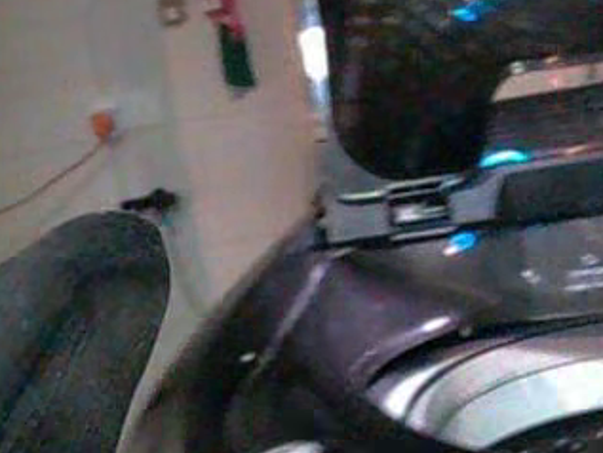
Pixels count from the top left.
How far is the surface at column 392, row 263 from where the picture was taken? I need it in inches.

24.3 inches

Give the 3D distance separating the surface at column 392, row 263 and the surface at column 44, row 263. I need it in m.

0.544 metres

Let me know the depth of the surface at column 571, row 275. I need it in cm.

60.3 centimetres

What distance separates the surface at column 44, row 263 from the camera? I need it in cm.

8.2 centimetres

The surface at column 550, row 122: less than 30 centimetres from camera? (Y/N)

N

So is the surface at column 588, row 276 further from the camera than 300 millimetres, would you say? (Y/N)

Y

